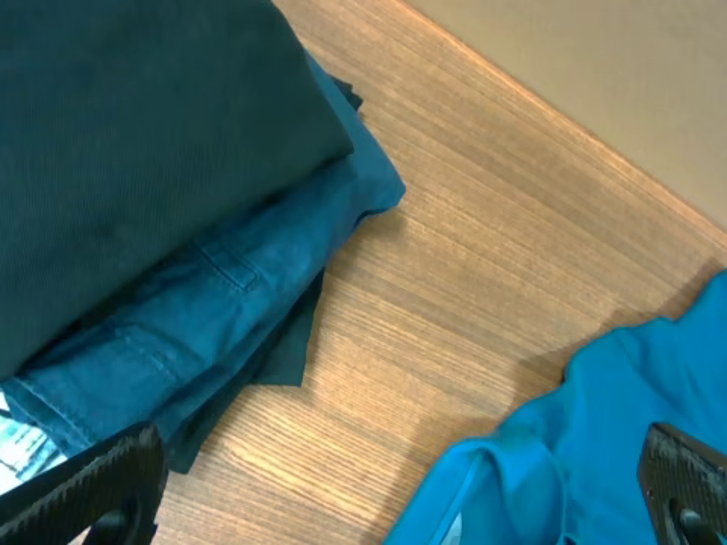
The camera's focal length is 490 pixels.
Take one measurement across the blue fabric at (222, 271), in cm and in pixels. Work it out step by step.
Real span ≈ 22.4 cm
Edge pixels: (59, 443), (362, 125)
Span in pixels = sqrt((362 - 59)^2 + (443 - 125)^2) = 439 px
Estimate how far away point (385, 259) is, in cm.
35.8
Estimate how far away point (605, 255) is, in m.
0.430
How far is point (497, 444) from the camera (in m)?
0.327
